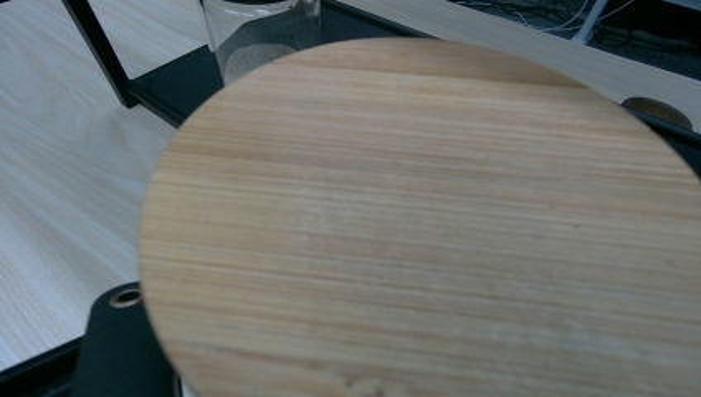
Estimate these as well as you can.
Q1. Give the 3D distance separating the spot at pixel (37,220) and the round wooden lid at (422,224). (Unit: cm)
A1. approx 22.8 centimeters

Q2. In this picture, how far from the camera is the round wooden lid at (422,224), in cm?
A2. 5.4 centimeters.

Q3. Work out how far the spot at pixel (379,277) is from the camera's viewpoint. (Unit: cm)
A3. Maybe 5.0 centimeters.

